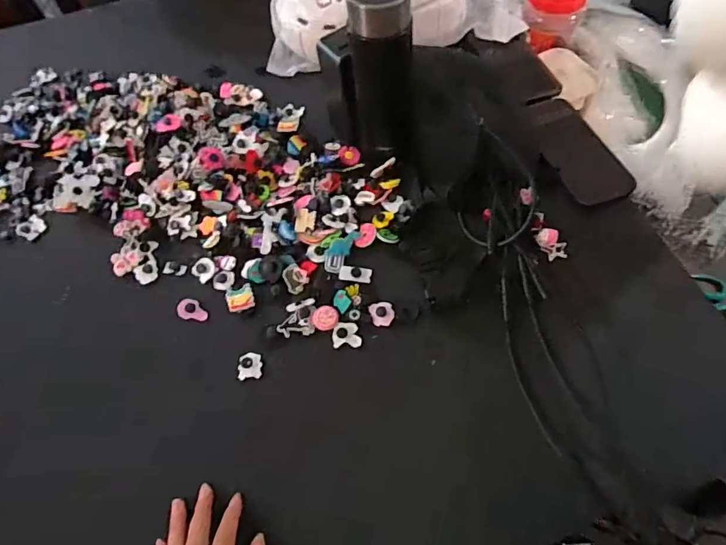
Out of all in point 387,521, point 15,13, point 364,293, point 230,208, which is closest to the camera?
point 387,521

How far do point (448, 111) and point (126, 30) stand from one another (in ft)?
2.047

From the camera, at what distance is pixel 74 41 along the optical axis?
2.603 ft

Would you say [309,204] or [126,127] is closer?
[309,204]

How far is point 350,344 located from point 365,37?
30.3cm

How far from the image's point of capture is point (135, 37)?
833 millimetres

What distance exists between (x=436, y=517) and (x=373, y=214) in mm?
320

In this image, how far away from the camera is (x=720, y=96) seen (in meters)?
0.330

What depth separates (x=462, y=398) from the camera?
0.453 meters

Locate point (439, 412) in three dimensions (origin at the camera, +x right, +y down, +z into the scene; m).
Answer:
(0.073, 0.134, 0.452)

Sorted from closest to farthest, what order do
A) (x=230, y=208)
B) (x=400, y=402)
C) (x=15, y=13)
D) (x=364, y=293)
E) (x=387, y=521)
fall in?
(x=387, y=521) < (x=400, y=402) < (x=364, y=293) < (x=230, y=208) < (x=15, y=13)

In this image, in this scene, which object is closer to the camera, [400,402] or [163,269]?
[400,402]

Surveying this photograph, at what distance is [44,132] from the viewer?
67.0 centimetres

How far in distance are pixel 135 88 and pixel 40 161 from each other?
0.523 feet

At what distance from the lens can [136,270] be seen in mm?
550

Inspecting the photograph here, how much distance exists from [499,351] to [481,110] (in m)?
0.271

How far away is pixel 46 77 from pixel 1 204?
231mm

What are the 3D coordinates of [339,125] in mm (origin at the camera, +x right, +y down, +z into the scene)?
(-29, -189, 613)

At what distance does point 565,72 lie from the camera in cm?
71.2

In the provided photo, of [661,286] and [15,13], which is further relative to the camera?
[15,13]

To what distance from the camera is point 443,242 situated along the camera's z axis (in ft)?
1.674

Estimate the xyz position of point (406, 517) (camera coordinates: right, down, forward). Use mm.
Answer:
(39, 216, 418)

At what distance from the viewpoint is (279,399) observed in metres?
0.467
